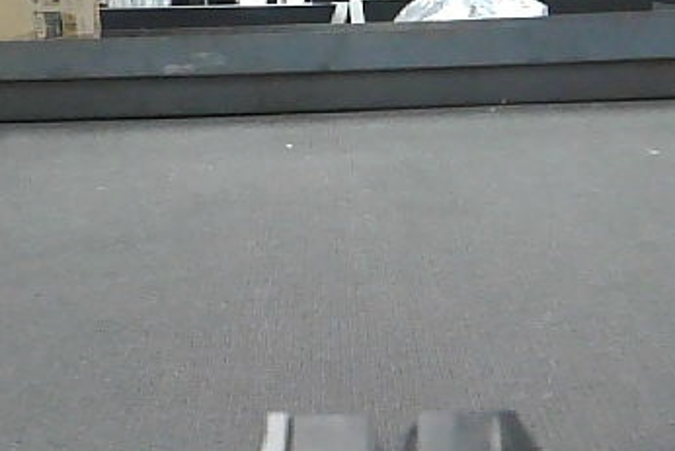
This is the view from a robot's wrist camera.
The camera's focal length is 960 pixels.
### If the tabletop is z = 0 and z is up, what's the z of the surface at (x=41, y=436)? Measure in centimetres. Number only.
0.0

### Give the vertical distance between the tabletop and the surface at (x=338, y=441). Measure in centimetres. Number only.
17.2

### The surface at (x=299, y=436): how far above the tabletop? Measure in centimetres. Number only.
17.2

